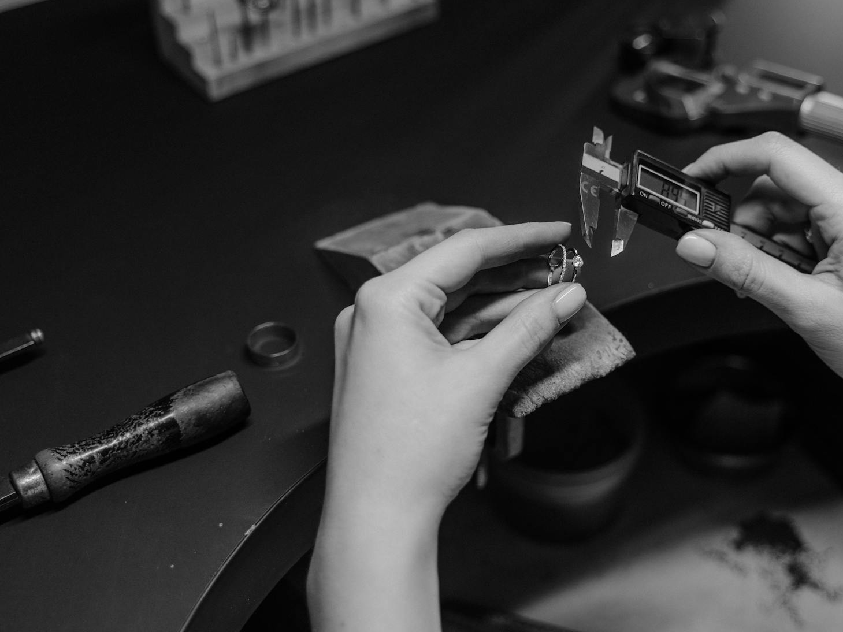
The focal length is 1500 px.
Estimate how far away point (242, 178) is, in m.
1.012
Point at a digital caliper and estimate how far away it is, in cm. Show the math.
Pixel: (660, 202)
Opposite edges: (582, 173), (813, 262)
Size in the image = sqrt((813 - 582)^2 + (262 - 173)^2) = 248 px
Real size: about 14.0 cm
Depth = focal length * real size / size in the image = 1500 * 14.0 / 248 = 84.7 cm
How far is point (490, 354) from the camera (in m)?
0.779
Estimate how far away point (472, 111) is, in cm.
108.6
